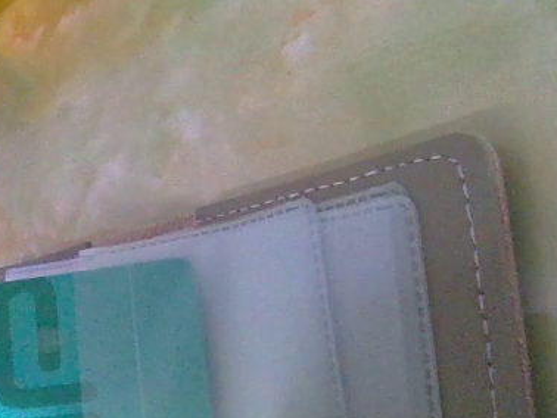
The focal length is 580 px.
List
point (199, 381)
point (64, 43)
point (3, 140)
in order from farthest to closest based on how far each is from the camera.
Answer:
point (3, 140)
point (64, 43)
point (199, 381)

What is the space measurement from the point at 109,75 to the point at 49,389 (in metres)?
0.082

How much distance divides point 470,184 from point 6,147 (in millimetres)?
164

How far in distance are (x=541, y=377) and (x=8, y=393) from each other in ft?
0.296

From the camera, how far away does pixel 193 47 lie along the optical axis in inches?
4.97

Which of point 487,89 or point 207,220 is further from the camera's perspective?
point 207,220

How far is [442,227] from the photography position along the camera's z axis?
8.1 centimetres

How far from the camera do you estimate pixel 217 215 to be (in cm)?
11.7

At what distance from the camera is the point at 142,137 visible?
137 mm

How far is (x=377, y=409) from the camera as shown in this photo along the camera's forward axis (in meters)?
0.083

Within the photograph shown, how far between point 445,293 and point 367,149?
2.7cm

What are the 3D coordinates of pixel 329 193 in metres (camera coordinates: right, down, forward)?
(0.008, -0.002, 0.094)

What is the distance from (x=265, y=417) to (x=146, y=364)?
2.5cm

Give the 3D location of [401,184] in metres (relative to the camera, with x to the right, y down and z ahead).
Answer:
(0.018, -0.003, 0.086)

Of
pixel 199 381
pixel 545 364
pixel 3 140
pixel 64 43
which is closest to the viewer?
pixel 545 364

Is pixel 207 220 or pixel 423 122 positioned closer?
pixel 423 122

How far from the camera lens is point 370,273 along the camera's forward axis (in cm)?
8.6

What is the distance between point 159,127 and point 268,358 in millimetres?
64

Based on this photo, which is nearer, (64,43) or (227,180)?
(227,180)

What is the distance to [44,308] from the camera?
0.106 meters

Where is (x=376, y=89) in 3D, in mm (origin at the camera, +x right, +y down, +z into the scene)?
(15, -19, 94)

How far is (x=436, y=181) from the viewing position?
8.3 centimetres

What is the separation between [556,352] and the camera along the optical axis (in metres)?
0.073
